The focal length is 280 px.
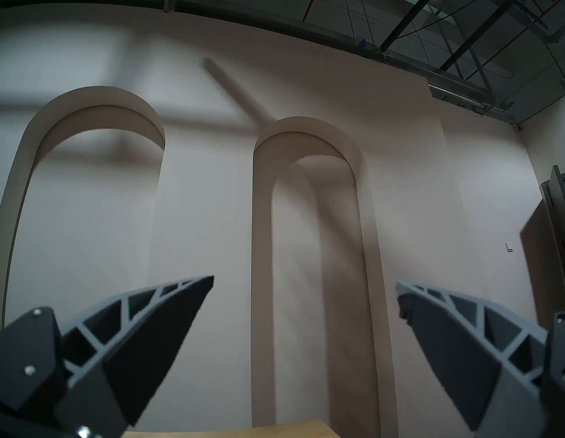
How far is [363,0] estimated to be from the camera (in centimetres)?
291.1

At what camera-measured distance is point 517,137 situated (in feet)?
10.099

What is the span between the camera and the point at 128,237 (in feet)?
4.859

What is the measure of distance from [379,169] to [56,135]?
2.104 meters

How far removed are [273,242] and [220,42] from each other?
1449 millimetres

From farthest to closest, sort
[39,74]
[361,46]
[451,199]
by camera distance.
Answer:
[361,46]
[451,199]
[39,74]

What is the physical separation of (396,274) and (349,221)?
474 mm

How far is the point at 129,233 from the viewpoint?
4.884 feet

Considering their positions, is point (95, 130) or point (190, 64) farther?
point (190, 64)

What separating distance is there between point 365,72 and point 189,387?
8.185 ft

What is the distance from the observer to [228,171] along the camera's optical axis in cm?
156.3

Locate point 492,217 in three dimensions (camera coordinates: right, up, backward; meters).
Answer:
(2.038, 0.000, -2.416)

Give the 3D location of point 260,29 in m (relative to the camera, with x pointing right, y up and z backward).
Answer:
(-0.183, 1.467, -1.984)

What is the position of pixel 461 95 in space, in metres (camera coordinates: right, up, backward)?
(2.014, 1.380, -2.750)

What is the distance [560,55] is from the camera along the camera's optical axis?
2.431 meters

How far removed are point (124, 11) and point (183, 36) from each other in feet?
1.661

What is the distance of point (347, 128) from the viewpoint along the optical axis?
192.2cm

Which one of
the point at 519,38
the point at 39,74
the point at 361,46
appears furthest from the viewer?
the point at 519,38

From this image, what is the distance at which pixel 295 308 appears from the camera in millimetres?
1631

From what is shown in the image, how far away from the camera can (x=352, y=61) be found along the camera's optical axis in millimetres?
2180

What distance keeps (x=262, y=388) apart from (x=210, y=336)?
45.1 centimetres

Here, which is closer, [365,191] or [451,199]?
[365,191]

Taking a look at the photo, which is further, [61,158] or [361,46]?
[361,46]
